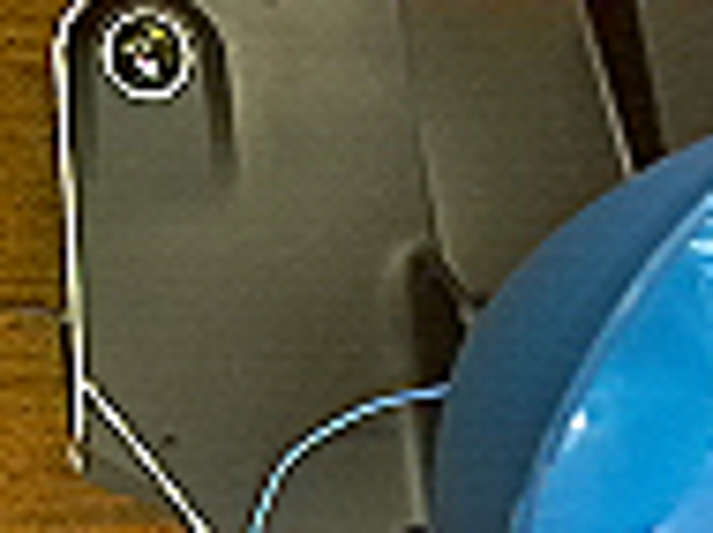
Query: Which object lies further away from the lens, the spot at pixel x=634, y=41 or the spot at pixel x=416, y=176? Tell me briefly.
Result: Probably the spot at pixel x=634, y=41.
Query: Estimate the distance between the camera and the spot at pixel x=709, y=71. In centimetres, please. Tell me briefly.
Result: About 55.5 cm.
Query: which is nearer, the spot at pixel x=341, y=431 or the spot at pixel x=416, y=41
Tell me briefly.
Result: Looks like the spot at pixel x=341, y=431.
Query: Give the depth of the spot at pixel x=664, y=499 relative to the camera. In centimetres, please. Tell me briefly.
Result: Close to 18.0 cm.
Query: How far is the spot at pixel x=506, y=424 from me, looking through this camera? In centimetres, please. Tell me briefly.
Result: The depth is 11.4 cm.
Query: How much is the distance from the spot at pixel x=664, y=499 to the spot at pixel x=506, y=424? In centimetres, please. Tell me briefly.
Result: About 9.2 cm.
